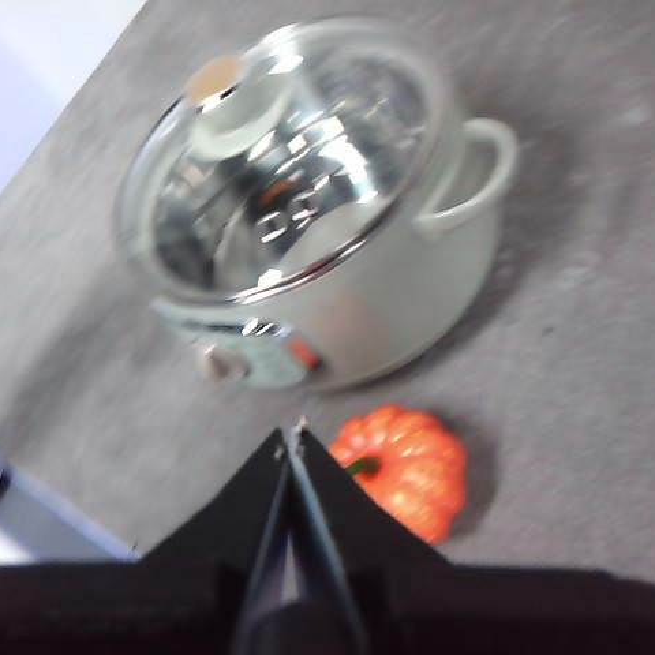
Question: If the image is revealed gradually from the bottom up, which of the orange pumpkin or the lid appears last? Answer in JSON.
Answer: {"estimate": "the lid"}

Question: In pixel coordinates where y counts downward from the top row, which of the orange pumpkin or the lid has the smaller y value? Answer in JSON.
Answer: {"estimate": "the lid"}

Question: If this image is rotated 90 degrees counterclockwise, would the orange pumpkin end up below or above the gripper? Answer in JSON.
Answer: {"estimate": "above"}

